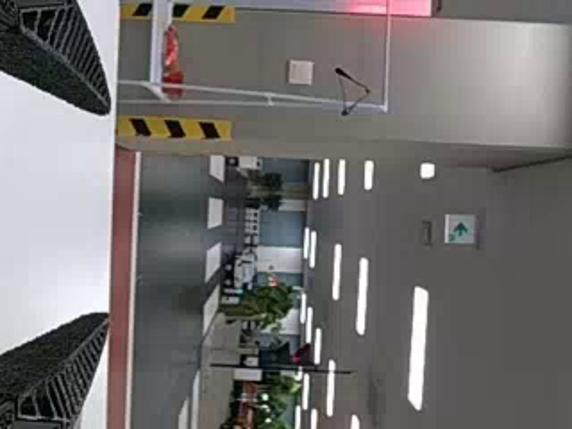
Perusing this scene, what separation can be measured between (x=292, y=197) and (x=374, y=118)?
7377 mm

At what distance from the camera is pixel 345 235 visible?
25.892 feet

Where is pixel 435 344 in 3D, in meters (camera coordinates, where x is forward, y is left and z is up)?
(3.762, -1.417, -1.236)

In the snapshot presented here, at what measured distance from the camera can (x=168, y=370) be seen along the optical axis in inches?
165.35

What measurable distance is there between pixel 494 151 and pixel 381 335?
3750 mm

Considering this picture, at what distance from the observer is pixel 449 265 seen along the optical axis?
3551 mm

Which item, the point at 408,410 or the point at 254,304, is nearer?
the point at 408,410

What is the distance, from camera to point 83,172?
437 millimetres

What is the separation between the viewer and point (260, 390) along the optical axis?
952.9 centimetres

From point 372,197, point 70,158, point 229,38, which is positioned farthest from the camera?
point 372,197

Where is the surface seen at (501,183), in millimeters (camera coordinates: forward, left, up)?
(2845, -1538, 225)

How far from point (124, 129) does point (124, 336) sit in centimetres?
160.1

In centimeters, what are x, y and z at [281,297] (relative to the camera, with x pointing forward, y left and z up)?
(861.6, 11.1, -184.3)

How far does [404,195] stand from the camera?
480.5cm

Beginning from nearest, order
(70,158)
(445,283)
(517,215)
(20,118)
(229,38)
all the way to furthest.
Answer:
1. (20,118)
2. (70,158)
3. (229,38)
4. (517,215)
5. (445,283)

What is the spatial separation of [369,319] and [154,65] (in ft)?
17.165

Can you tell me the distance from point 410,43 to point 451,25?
0.241 m

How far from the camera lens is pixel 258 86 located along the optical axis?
80.99 inches

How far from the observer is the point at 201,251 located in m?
5.897

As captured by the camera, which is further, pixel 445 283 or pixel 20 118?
pixel 445 283

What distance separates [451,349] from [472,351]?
14.13 inches

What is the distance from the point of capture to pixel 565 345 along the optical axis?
2191 mm

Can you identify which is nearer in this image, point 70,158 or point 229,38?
point 70,158
